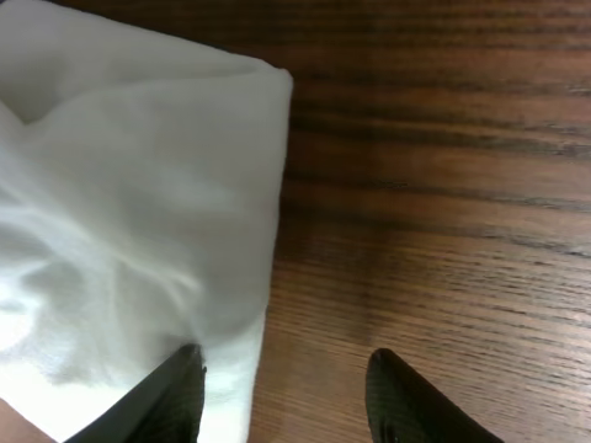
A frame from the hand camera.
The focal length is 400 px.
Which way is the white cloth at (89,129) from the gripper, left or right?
Left.

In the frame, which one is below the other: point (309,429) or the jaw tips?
Point (309,429).

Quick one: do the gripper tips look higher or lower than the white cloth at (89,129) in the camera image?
Lower.

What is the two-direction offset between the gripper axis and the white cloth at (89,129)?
Left: 42 mm, then up: 53 mm.

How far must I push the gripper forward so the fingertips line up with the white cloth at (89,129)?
13 mm.

